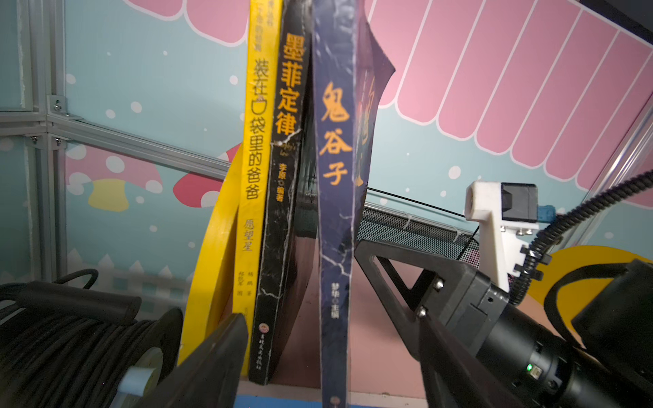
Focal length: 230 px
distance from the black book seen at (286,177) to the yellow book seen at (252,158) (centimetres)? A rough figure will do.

2 cm

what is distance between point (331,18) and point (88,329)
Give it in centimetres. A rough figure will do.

43 cm

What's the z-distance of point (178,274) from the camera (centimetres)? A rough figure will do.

54 cm

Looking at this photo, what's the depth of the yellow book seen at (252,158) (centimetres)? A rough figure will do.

11 cm

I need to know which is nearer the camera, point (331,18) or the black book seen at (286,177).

point (331,18)

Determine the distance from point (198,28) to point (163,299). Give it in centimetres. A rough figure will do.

57 cm

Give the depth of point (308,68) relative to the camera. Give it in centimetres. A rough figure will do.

10 cm

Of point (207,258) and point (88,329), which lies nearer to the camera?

point (207,258)

